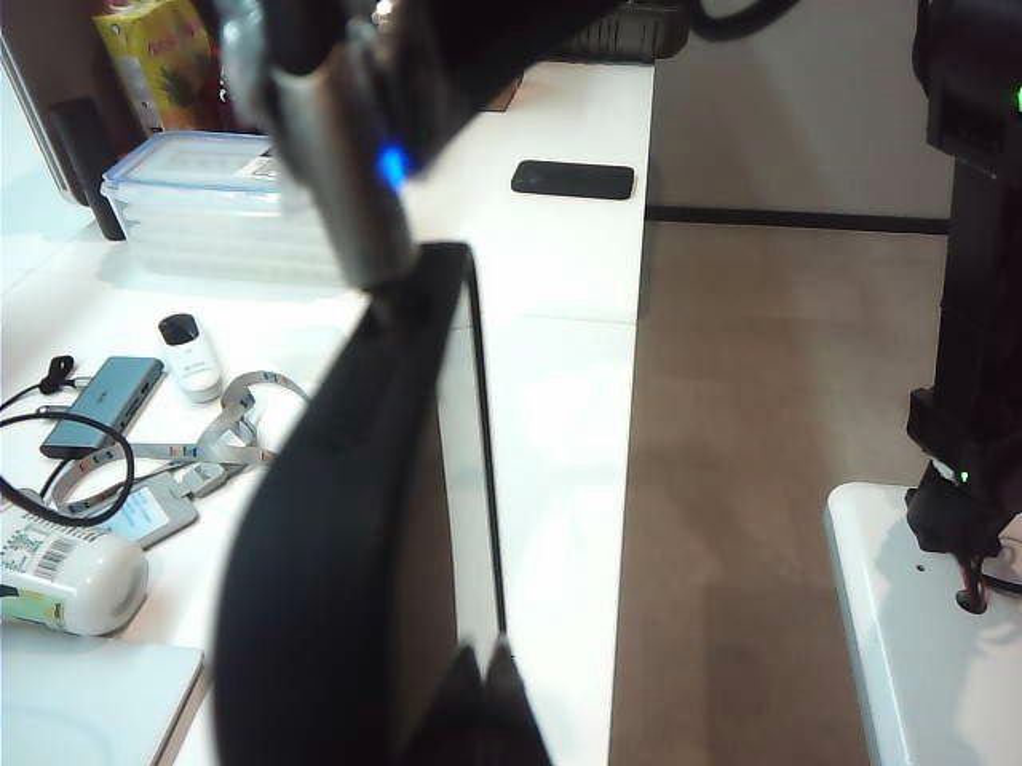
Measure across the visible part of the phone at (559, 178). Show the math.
Physical size: about 16.7 cm
Opposite edges: (513, 175), (633, 184)
Size in the image = sqrt((633 - 513)^2 + (184 - 175)^2) = 120 px
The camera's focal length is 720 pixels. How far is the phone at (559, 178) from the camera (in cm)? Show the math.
Distance = focal length * physical size / size in the image = 720 * 16.7 / 120 = 100.2 cm
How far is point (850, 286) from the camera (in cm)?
215.8
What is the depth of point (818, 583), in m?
1.392
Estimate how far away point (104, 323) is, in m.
0.779
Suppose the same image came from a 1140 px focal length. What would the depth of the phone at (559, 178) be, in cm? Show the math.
Distance = focal length * physical size / size in the image = 1140 * 16.7 / 120 = 158.7 cm
